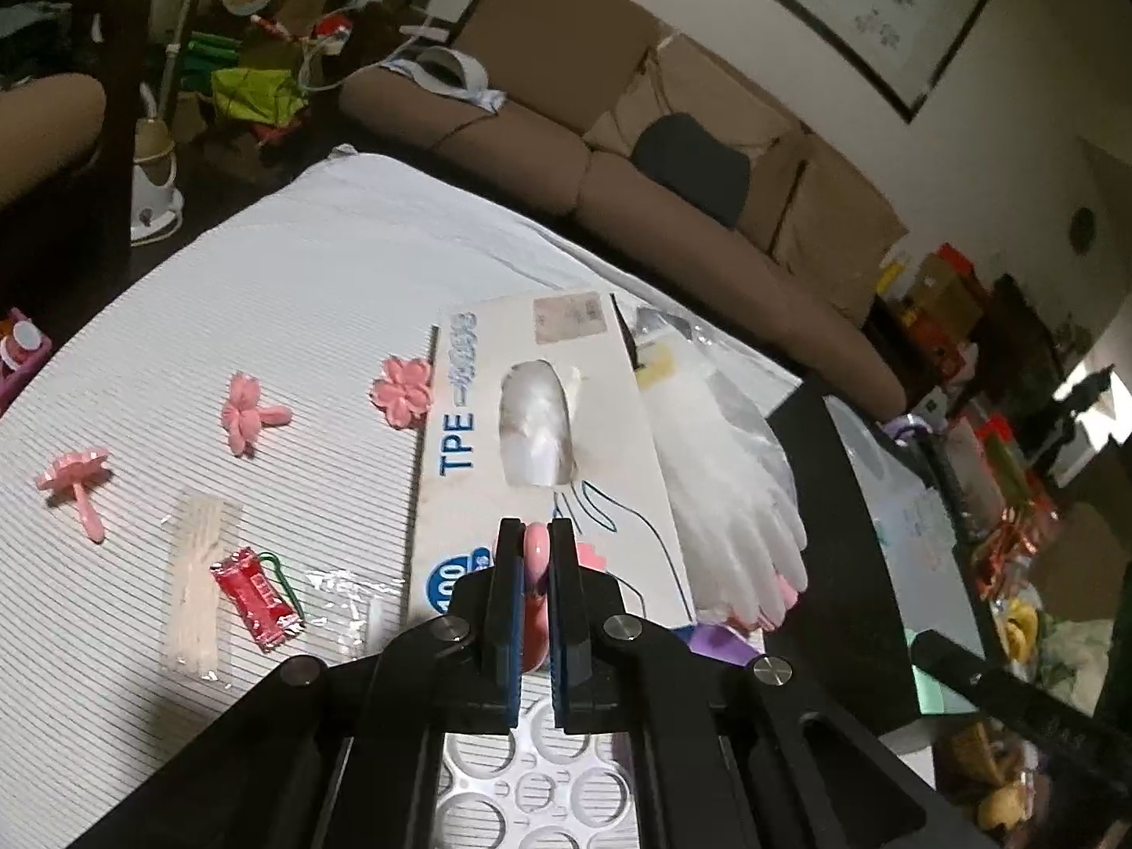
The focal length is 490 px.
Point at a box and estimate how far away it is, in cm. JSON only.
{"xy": [616, 507], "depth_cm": 23.4}
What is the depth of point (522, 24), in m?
1.166
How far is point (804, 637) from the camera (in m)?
0.283
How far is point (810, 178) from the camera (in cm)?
132.7
